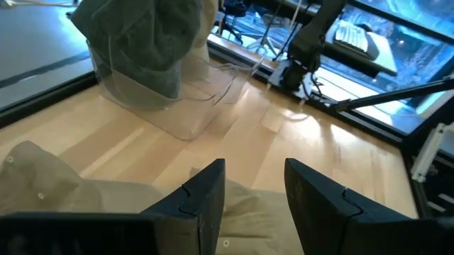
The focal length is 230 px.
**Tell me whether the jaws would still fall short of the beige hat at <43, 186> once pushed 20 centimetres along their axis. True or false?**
false

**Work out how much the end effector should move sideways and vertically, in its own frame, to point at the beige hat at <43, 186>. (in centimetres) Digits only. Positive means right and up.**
(-22.3, -9.4)

